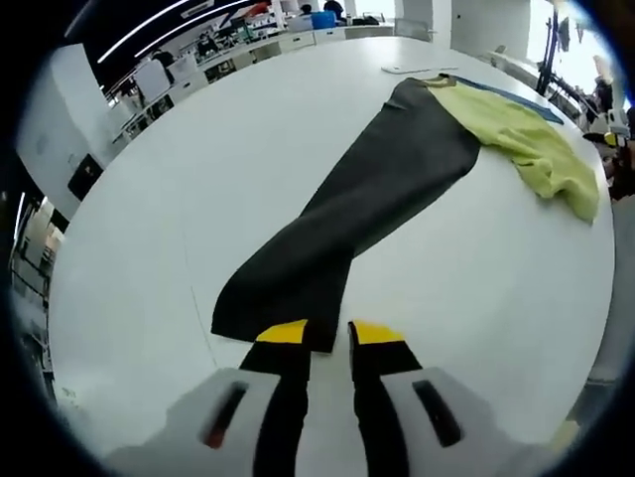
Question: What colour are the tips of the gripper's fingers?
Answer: Yellow.

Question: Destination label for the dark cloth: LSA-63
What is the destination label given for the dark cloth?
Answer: The destination label for the dark cloth is LSA-63.

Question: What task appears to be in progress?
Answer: Handling or folding fabric items.

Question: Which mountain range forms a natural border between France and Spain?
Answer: The Pyrenees form a natural border between France and Spain.

Question: Who's closer to the camera, the surface at (377, 290) or the white table @ (149, 199)?
Answer: The surface at (377, 290).

Question: What is the distance between the white table @ (149, 199) and the garment @ (397, 179), measured point to point (inches)?
Answer: 14 inches.

Question: The garment @ (397, 179) — depth (inches)?
Answer: 7 inches.

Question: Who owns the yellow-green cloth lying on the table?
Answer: The photo does not show who owns the cloth, so I cannot tell.

